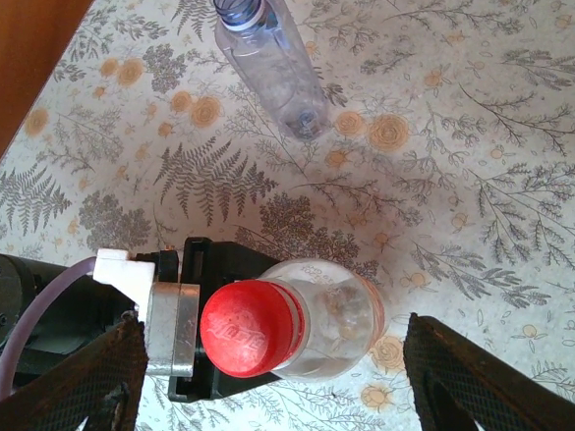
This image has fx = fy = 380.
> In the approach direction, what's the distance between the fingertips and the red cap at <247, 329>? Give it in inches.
0.8
